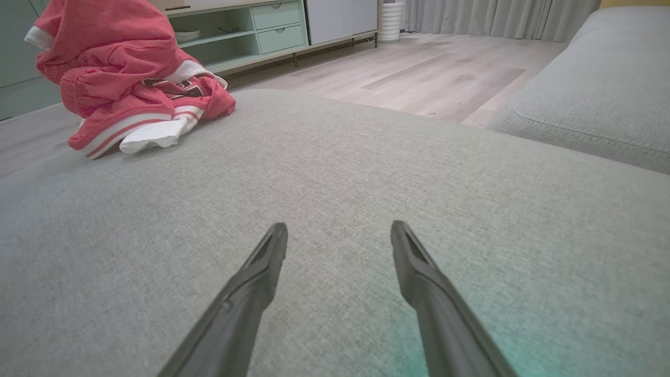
<question>Compare the depth of pixel (502, 143) and the garment @ (121, 79); which is closer to the camera?</question>
<answer>pixel (502, 143)</answer>
<question>What's the as-the-crow-flies distance from the garment @ (121, 79) to pixel (100, 22), in mm? Leave out the unit.</question>
<answer>58</answer>
<question>How far is it from pixel (546, 15) over to pixel (92, 352), in mm? Leave out the unit.</question>
<answer>3742</answer>
<question>Guess how far pixel (310, 58) is from the lens. Measure in mm. Leave out the unit.</question>
<answer>2489</answer>
<question>Identify whichever of pixel (92, 352) and pixel (100, 22) lies farther from the camera.</question>
<answer>pixel (100, 22)</answer>
